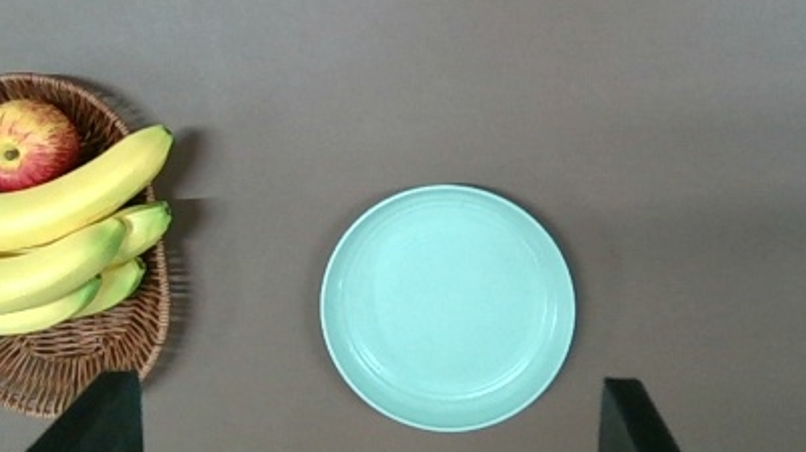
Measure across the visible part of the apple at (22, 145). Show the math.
True span ≈ 6.6 cm
Edges: (4, 102), (39, 183)
Apparent span = √((39 - 4)² + (183 - 102)²) = 88 px
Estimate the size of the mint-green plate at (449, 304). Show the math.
True span ≈ 19.8 cm
Edges: (322, 308), (573, 308)
Apparent span = 573 - 322 = 251 px
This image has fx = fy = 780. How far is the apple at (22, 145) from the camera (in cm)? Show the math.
Depth = focal length × true span / apparent span = 780 × 6.6 / 88 = 58.5 cm
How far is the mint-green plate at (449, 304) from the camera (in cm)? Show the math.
Depth = focal length × true span / apparent span = 780 × 19.8 / 251 = 61.5 cm
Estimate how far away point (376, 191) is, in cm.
62.6
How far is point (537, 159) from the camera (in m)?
0.617
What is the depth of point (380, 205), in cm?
60.5
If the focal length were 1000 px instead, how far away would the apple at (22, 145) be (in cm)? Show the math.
Depth = focal length × true span / apparent span = 1000 × 6.6 / 88 = 75.0 cm
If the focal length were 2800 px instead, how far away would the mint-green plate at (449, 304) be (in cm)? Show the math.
Depth = focal length × true span / apparent span = 2800 × 19.8 / 251 = 220.9 cm
